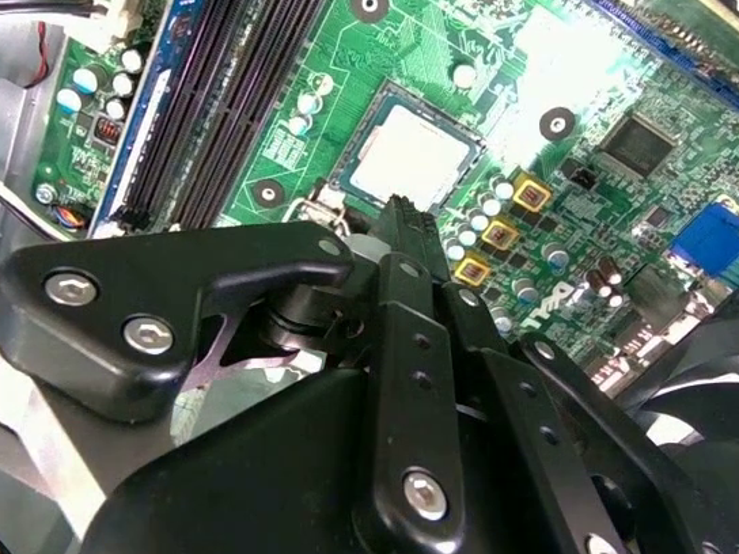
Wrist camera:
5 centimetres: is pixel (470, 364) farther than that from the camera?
yes
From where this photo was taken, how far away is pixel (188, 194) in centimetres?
approx. 20 centimetres
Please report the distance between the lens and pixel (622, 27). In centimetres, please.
approx. 17 centimetres
